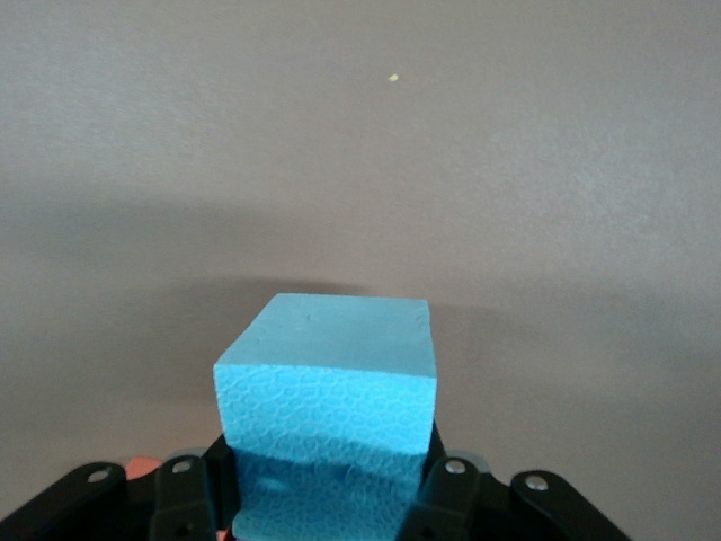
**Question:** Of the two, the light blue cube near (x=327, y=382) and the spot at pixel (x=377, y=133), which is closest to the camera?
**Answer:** Pretty sure it's the light blue cube near (x=327, y=382).

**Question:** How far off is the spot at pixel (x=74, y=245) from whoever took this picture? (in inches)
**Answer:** About 8.7in from the camera.

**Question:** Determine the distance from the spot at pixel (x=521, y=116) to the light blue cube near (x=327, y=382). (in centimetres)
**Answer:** It comes to 16.7cm.

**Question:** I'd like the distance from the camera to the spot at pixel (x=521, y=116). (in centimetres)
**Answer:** Looks like 21.1cm.

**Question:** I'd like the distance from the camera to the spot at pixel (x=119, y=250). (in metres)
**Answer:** Estimated at 0.222m.

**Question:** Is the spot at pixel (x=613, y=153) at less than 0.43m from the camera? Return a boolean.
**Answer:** true

